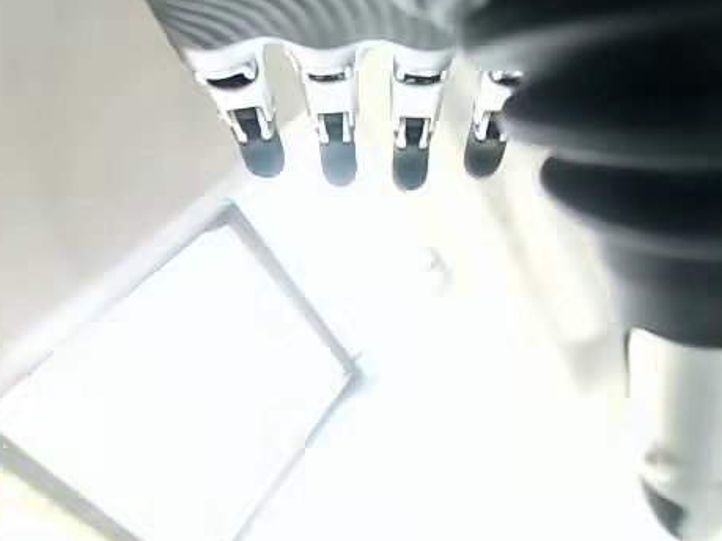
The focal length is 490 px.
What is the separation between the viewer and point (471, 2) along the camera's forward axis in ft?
0.204

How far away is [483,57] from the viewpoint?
7.0 cm

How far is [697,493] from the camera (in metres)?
0.125

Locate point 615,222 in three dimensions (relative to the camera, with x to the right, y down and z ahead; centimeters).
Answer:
(3.2, -0.6, 6.0)

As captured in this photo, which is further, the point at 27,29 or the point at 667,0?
the point at 27,29

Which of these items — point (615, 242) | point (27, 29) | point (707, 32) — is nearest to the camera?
point (707, 32)

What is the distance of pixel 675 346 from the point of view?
0.072 meters

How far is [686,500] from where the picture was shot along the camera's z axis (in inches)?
5.12

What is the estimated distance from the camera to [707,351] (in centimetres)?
6.8

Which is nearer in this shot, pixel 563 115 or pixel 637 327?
pixel 563 115

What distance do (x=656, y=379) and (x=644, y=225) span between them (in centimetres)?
5.4

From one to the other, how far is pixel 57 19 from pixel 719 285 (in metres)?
0.774

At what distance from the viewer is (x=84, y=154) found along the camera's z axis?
2.299 ft

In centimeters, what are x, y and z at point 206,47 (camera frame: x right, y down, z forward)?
(-2.6, -3.7, 8.9)

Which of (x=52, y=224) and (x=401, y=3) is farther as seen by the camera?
(x=52, y=224)

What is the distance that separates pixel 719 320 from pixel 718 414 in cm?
5.5

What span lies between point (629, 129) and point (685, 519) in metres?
0.147

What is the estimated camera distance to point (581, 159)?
5.9cm

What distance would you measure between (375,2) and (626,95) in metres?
0.044

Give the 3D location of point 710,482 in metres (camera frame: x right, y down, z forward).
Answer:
(0.094, 0.057, 0.120)

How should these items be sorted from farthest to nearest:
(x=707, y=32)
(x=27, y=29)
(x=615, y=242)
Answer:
(x=27, y=29)
(x=615, y=242)
(x=707, y=32)

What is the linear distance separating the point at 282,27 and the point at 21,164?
0.713 m

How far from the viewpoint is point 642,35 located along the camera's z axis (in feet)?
0.145
